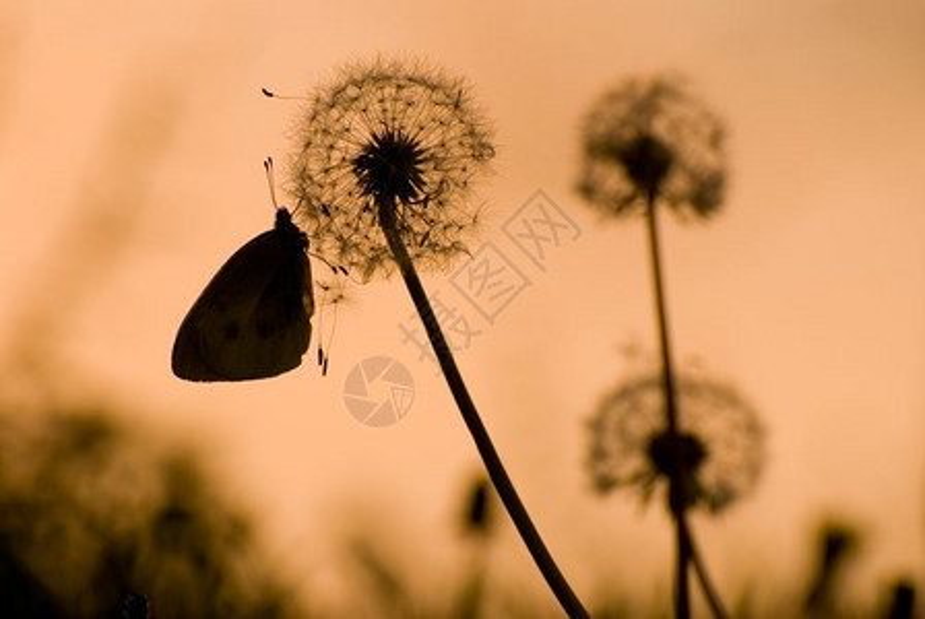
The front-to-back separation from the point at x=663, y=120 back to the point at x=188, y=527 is 9 cm.
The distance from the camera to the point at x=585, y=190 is 37 cm.
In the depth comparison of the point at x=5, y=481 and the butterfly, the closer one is the butterfly.
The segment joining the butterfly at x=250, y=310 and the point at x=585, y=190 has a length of 7 cm.
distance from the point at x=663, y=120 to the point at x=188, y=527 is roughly 17 cm
